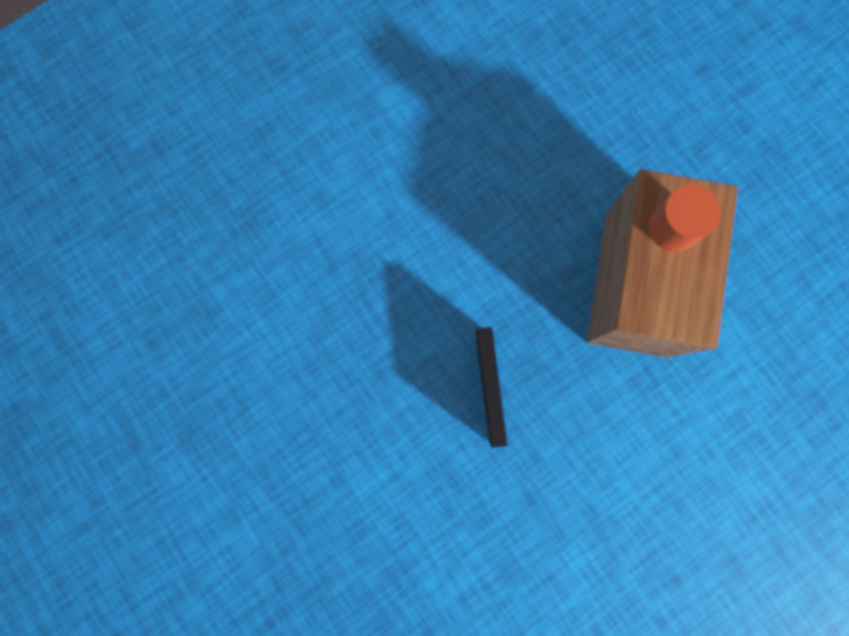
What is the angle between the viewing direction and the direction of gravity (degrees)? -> 7°.
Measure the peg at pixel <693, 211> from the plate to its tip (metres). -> 0.027 meters.
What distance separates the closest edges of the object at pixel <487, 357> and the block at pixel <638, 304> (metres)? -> 0.049 meters.
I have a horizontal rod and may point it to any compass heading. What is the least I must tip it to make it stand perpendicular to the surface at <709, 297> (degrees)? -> 90°.
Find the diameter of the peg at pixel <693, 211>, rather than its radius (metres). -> 0.021 meters.
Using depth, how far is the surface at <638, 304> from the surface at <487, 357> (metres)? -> 0.075 meters.
